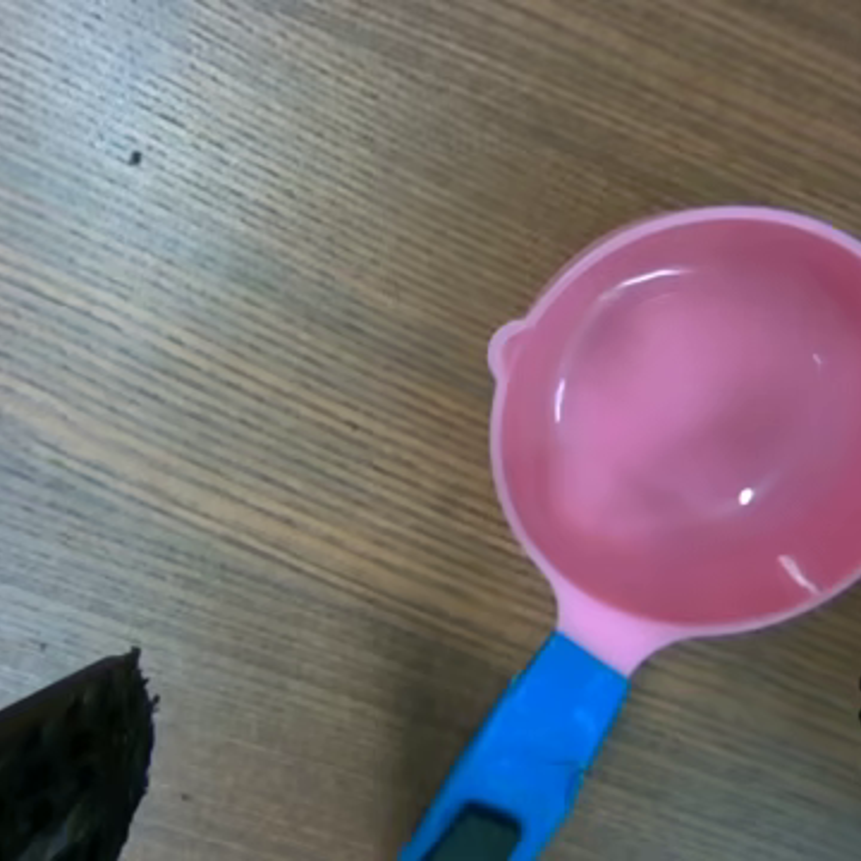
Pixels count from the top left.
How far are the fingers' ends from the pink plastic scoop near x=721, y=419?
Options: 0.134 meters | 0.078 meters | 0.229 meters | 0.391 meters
0.078 meters
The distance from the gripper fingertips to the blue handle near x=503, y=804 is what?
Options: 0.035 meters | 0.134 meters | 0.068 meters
0.068 meters
